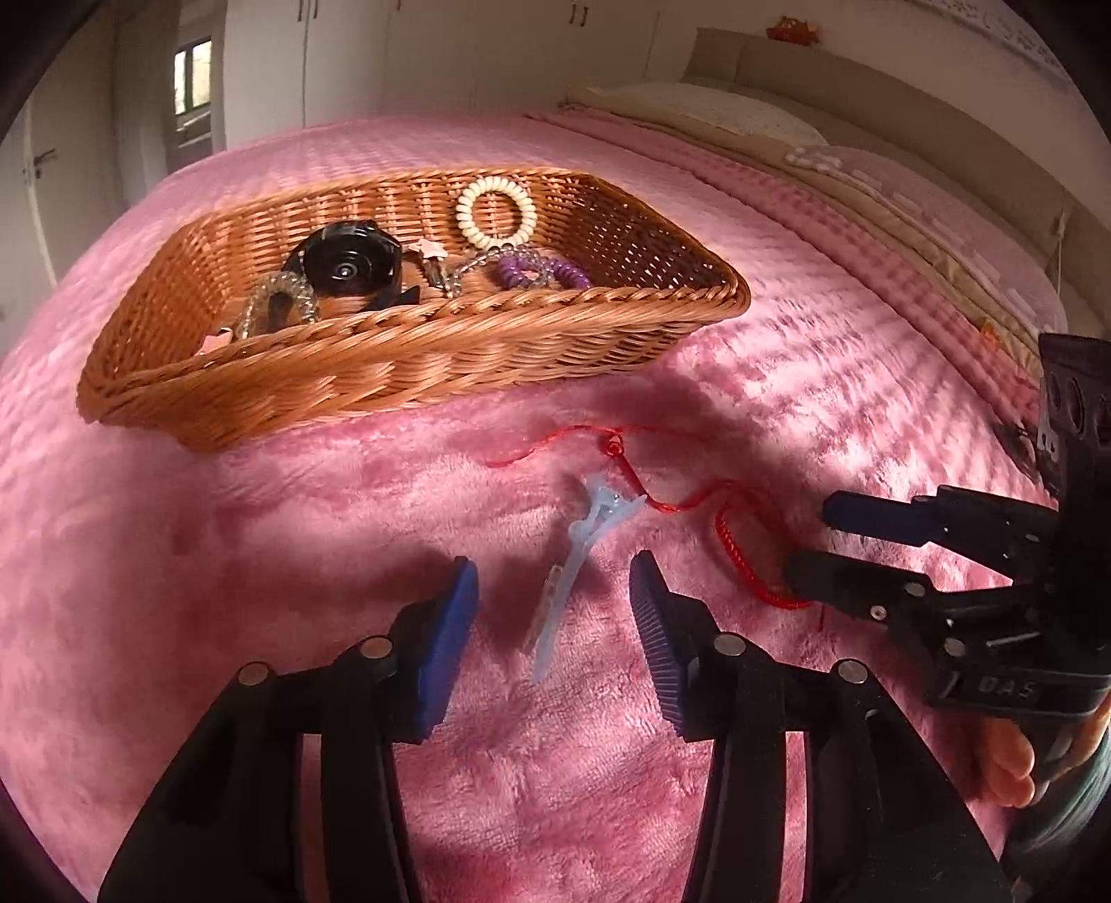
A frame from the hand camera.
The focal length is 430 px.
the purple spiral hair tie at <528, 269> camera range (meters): 0.219
